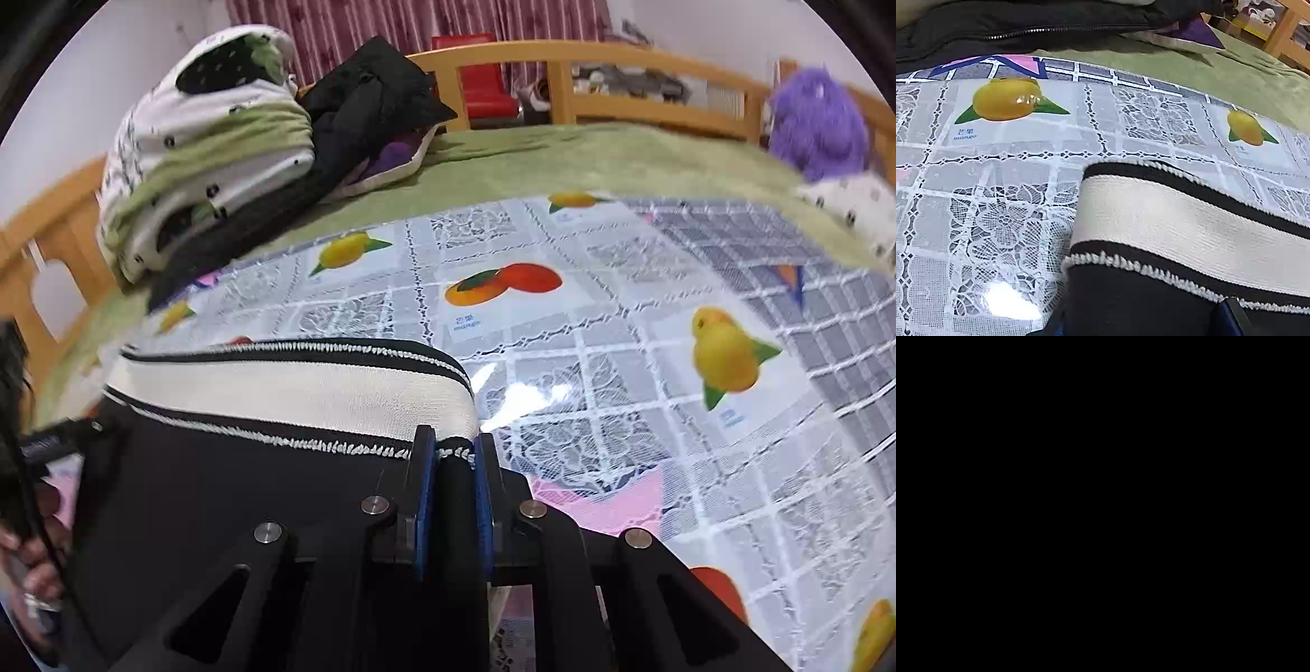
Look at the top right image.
Q1. Tell me which of the cream waistband located at (1229, 231) and the spot at (1219, 175) sits nearer to the lens.
A1. The cream waistband located at (1229, 231)

Q2. Need depth of the spot at (1078, 38) from the camera.
A2. 14.8 inches

Q3. Please compare the spot at (1212, 81) and the spot at (1302, 110) and say which is nearer to the camera.
A3. The spot at (1212, 81)

